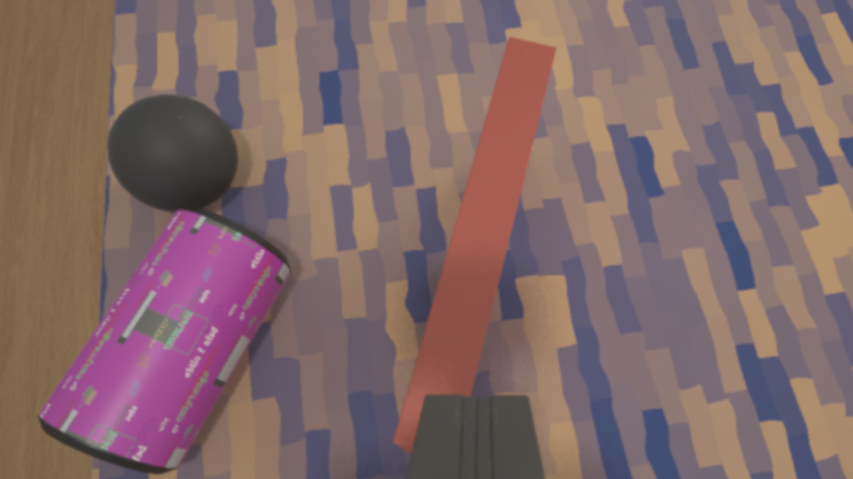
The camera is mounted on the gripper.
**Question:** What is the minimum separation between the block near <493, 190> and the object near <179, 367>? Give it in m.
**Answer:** 0.088 metres.

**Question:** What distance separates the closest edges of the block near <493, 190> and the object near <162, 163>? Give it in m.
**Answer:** 0.141 metres.

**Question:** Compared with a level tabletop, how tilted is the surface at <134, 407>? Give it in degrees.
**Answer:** 29 deg.

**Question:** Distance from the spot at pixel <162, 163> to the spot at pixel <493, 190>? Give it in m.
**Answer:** 0.180 metres.

